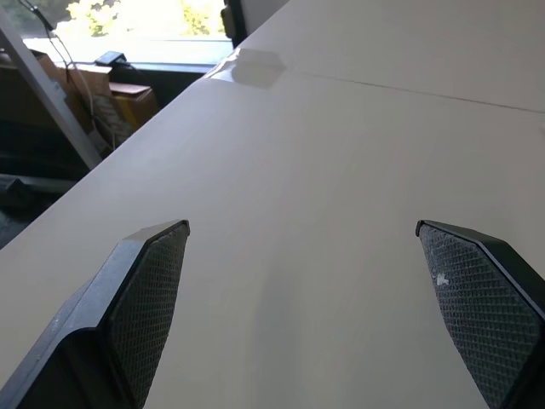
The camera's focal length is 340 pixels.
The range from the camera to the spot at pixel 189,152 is 9.6 inches.
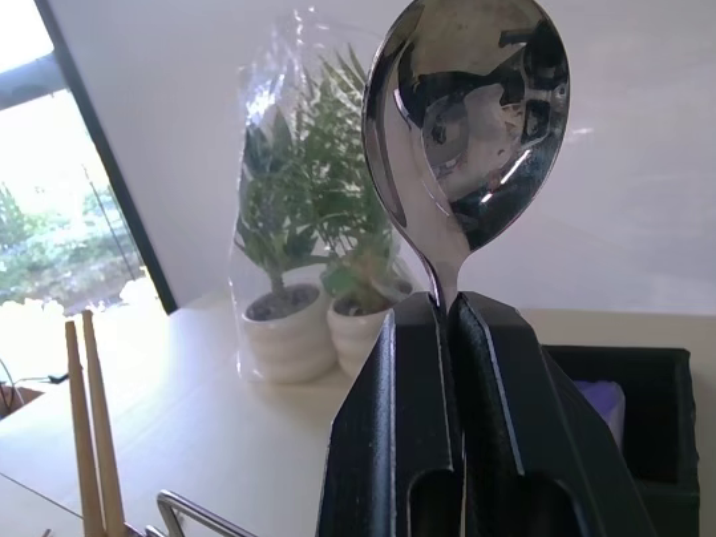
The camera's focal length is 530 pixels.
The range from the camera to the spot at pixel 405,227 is 4.1 inches.
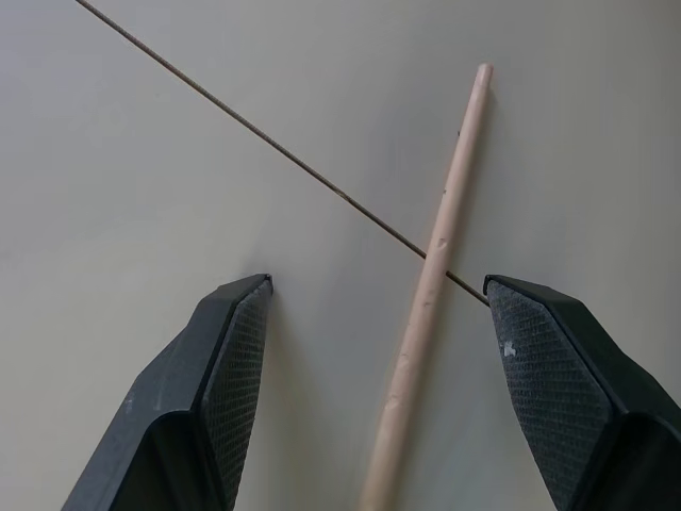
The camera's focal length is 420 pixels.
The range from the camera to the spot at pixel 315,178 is 4.4 inches.
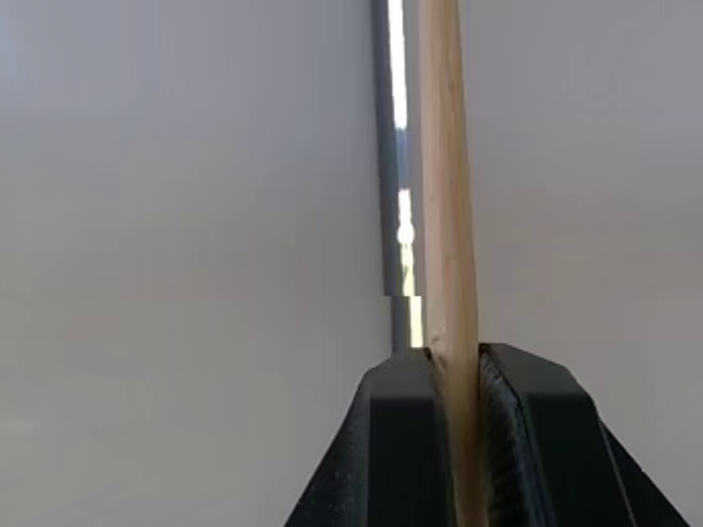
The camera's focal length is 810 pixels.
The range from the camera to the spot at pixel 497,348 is 3.7 inches.
